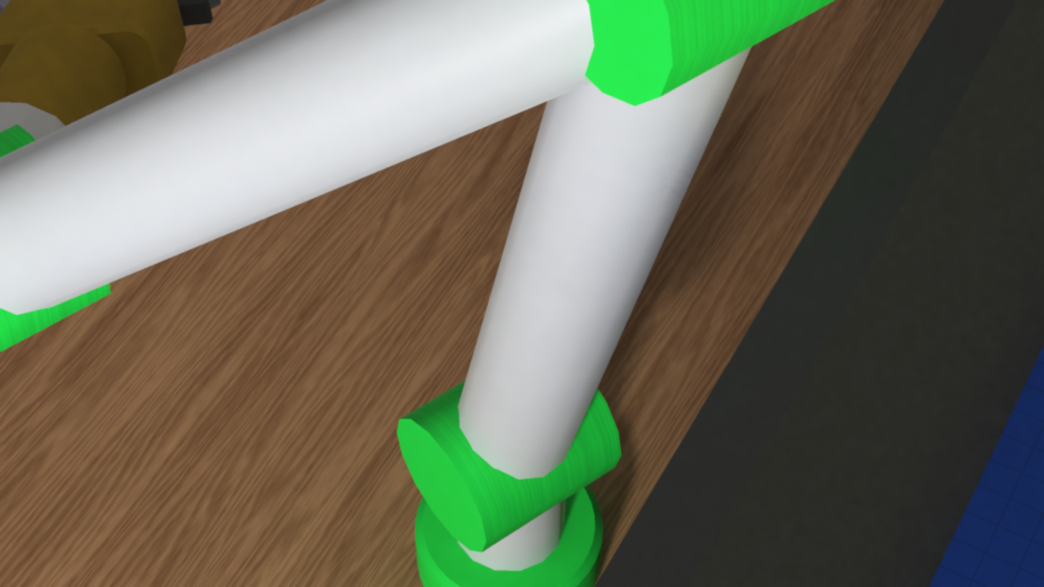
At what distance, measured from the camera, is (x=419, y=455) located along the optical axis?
2.807 ft

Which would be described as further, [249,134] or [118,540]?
[118,540]

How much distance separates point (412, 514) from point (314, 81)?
0.443 meters

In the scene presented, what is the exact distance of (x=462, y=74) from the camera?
539 mm

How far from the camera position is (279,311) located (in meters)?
1.043

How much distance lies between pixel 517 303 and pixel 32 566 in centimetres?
37.3

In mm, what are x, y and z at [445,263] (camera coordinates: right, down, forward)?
(-43, -17, 1064)

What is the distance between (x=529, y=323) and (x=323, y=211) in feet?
1.338

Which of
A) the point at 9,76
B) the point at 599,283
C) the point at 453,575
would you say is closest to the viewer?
the point at 599,283

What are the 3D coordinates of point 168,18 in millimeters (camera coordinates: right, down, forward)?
(-151, -118, 808)

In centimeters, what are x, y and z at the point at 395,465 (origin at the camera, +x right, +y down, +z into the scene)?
(-6.6, 8.9, 98.2)

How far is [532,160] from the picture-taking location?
640 mm

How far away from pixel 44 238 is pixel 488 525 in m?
0.281

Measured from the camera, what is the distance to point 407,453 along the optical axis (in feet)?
2.856

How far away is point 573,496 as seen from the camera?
0.930 m

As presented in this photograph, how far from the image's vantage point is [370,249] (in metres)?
1.070

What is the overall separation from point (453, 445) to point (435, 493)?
48 millimetres

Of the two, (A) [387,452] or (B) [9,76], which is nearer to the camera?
(B) [9,76]

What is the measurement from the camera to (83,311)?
3.419 ft

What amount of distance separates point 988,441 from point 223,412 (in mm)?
840

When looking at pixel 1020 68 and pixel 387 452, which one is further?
pixel 387 452

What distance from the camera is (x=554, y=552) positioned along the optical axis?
0.911m

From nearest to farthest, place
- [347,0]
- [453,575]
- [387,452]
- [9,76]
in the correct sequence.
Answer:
[347,0]
[9,76]
[453,575]
[387,452]
